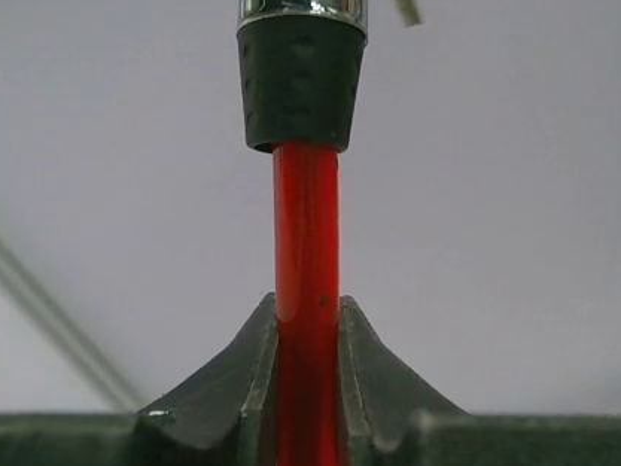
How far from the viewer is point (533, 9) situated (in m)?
0.58

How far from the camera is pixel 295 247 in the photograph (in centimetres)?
10.8

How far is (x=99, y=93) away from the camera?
0.64 metres

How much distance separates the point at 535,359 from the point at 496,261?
0.16m

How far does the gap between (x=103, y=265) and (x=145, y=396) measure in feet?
0.67

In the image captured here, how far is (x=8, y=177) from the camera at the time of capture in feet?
2.26

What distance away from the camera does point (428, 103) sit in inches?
24.64

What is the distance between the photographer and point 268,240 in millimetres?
702

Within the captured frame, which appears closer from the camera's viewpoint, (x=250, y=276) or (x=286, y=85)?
(x=286, y=85)

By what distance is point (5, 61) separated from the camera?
2.083 ft

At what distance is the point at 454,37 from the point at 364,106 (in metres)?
0.12

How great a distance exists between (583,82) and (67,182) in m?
0.59

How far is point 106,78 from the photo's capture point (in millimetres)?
634

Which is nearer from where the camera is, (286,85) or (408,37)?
(286,85)

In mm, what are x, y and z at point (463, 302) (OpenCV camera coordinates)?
(193, 88, 726)

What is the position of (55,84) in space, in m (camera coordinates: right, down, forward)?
(-0.281, -0.164, 0.641)

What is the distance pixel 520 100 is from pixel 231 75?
0.31 m

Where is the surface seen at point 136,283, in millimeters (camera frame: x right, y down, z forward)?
(-219, 64, 734)

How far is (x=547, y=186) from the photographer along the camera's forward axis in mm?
656

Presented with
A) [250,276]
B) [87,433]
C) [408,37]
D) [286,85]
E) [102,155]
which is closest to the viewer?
[87,433]

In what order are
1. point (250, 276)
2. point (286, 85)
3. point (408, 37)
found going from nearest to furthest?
point (286, 85), point (408, 37), point (250, 276)

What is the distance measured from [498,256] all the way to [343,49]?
638 mm

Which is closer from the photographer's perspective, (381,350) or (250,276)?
(381,350)
